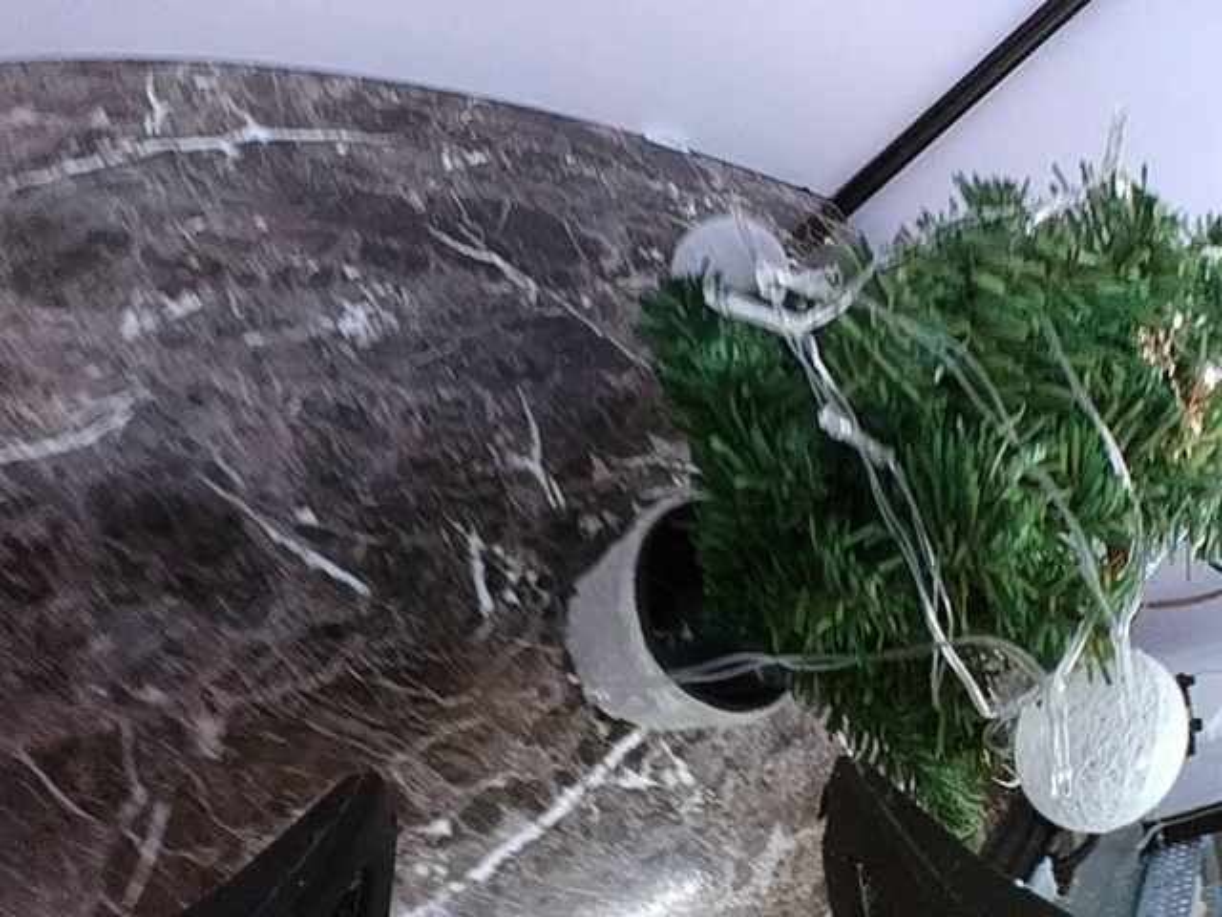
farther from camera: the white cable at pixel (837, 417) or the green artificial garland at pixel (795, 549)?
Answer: The green artificial garland.
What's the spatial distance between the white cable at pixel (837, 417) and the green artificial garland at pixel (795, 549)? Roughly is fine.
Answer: Approx. 5 centimetres.
